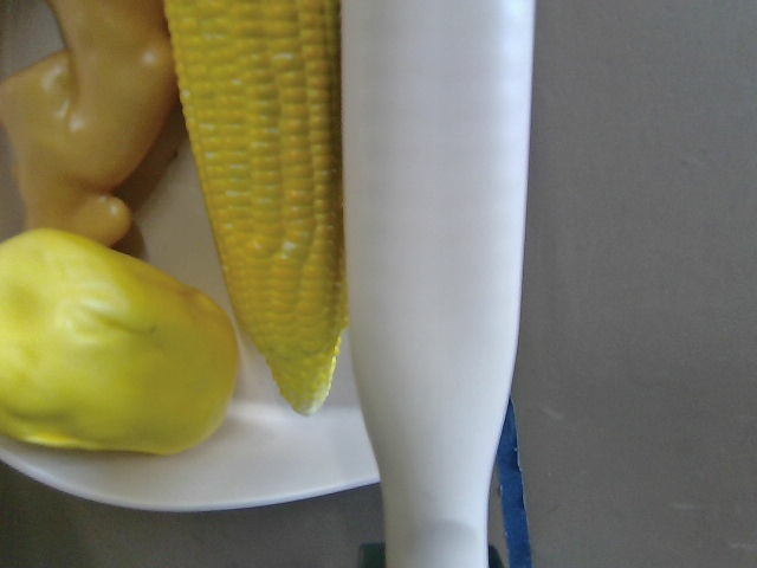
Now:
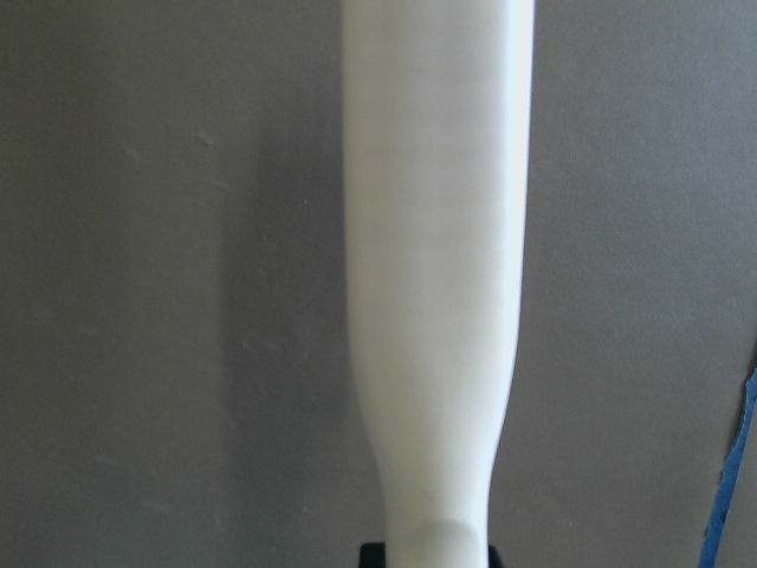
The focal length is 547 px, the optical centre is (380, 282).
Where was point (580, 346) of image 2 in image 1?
out of view
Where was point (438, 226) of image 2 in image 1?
moved
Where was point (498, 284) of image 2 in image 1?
moved
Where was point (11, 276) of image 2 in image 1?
[575, 331]
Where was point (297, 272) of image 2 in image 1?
out of view
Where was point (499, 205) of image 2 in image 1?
moved
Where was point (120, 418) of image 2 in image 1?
[707, 458]
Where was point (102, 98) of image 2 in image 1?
[660, 104]
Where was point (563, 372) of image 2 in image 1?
out of view
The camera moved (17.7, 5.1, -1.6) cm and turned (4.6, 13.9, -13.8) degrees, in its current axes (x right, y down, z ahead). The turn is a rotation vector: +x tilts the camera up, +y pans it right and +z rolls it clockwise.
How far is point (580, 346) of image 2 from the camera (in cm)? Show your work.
Match in image 1: out of view, so can't triangulate
Estimated depth ~ 27.7 cm
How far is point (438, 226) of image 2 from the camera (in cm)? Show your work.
Match in image 1: it moved, so can't triangulate
Estimated depth ~ 10.8 cm
